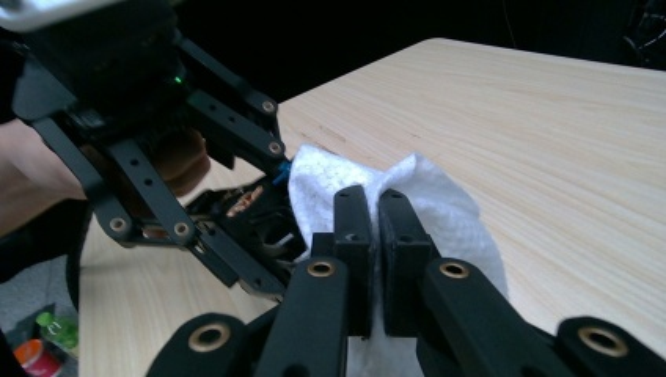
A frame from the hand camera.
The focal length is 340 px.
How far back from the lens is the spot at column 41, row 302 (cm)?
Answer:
about 114.0 centimetres
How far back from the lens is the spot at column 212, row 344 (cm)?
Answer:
about 5.2 centimetres
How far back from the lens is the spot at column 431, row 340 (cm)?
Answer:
about 6.9 centimetres
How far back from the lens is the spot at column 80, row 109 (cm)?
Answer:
about 12.9 centimetres
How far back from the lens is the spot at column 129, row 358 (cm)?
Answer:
about 22.7 centimetres
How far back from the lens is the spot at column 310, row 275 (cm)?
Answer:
about 6.7 centimetres
